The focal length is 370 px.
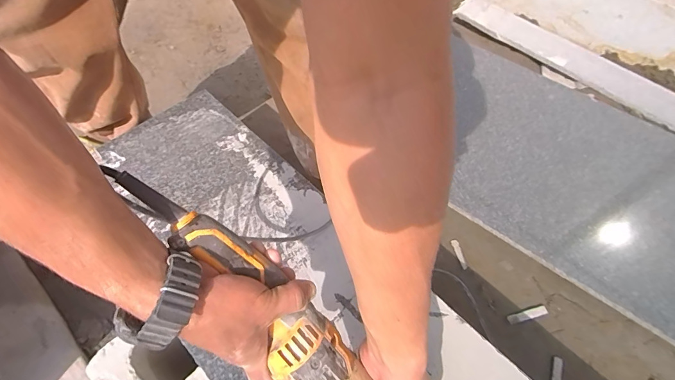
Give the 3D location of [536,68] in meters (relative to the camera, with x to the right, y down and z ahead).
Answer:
(0.540, -0.329, 1.000)

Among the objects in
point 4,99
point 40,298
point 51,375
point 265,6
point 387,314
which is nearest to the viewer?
point 4,99

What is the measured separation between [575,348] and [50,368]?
0.90 metres

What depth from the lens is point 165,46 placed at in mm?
1081

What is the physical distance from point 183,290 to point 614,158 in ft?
3.04

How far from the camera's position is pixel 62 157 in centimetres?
22.6

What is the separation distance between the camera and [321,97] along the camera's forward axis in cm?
21.6

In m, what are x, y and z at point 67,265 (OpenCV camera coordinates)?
(-0.165, 0.046, 0.226)

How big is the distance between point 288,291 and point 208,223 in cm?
8.4

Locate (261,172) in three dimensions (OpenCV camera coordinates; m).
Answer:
(-0.128, -0.029, 0.619)

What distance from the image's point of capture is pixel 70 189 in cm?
22.5

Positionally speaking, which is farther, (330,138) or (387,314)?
(387,314)

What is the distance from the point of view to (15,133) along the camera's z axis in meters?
0.21

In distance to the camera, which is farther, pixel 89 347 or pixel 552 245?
pixel 552 245

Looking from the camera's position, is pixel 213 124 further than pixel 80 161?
Yes

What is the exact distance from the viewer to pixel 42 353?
0.63 m

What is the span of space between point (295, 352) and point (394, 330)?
86 mm

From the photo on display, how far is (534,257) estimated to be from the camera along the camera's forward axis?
2.353ft

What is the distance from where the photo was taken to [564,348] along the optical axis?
2.122 feet

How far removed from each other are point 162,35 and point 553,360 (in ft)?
4.17

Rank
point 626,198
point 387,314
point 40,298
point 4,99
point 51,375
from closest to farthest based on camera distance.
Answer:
point 4,99 → point 387,314 → point 51,375 → point 40,298 → point 626,198

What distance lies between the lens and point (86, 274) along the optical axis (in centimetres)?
23.0

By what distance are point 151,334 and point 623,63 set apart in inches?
45.97
